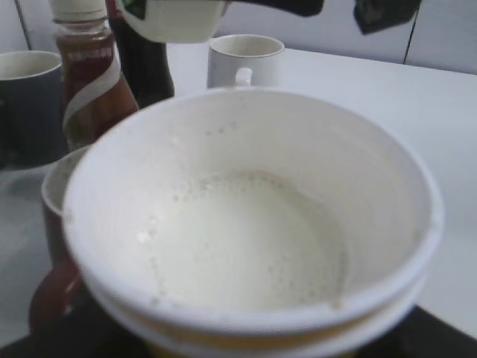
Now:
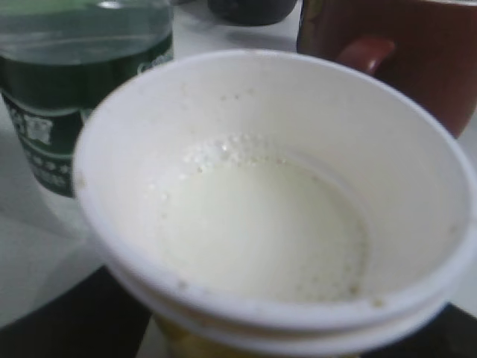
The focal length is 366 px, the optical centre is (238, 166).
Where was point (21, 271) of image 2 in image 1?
out of view
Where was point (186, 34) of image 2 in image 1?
out of view
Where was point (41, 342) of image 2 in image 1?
on the gripper
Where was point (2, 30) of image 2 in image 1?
out of view
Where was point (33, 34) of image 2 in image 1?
out of view
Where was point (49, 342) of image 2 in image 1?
on the gripper
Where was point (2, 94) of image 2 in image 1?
out of view
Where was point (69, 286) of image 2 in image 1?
out of view
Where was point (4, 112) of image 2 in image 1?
out of view
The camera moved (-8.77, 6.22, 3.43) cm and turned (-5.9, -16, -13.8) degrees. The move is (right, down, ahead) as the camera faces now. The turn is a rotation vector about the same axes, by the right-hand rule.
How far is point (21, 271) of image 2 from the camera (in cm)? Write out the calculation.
Match in image 1: out of view, so can't triangulate
Depth by eye ≈ 13.2 cm
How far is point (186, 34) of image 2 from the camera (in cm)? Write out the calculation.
Match in image 1: out of view, so can't triangulate
Depth by eye ≈ 31.9 cm
